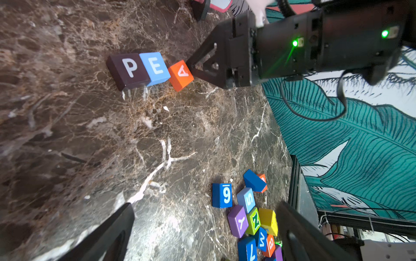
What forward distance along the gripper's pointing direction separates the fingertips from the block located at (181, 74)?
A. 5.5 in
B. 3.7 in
A
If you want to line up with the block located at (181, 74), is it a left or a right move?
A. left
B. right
A
